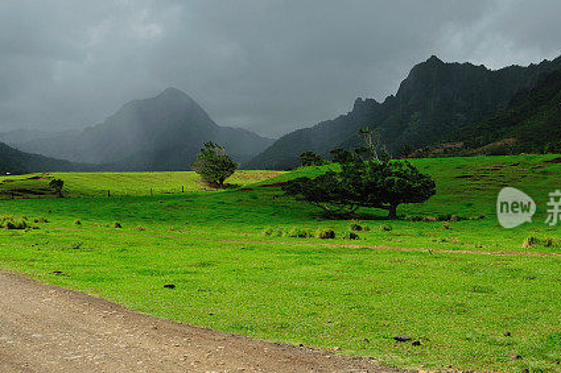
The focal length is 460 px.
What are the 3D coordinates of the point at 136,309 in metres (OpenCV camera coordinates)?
(-4.90, 4.21, 15.38)

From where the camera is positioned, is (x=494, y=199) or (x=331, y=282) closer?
(x=331, y=282)

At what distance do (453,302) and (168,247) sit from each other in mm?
24604

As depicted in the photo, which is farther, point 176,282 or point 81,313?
point 176,282

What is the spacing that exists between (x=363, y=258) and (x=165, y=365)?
1825 cm

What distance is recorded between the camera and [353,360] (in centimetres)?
1032

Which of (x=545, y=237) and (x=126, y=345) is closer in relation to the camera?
(x=126, y=345)

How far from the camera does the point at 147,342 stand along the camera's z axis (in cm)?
1160

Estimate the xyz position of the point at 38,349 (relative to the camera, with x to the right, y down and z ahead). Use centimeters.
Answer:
(-589, 402, 1088)

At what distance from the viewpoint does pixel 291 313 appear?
14700mm

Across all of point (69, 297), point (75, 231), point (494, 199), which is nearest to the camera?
point (69, 297)

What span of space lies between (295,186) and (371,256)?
1838 inches

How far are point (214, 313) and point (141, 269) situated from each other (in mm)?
10278

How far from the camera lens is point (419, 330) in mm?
12732

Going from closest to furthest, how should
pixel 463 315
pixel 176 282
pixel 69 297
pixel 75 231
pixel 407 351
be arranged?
pixel 407 351
pixel 463 315
pixel 69 297
pixel 176 282
pixel 75 231

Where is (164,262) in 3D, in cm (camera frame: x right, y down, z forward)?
(-677, 453, 2647)

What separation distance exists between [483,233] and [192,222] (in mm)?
36363

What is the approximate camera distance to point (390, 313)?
14547 millimetres

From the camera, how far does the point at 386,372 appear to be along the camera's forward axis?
31.2ft

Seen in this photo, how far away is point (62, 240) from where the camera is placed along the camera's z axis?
128 ft

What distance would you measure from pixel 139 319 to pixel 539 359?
10.6m

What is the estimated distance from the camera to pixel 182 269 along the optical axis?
23.8 m

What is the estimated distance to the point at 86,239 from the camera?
40729mm
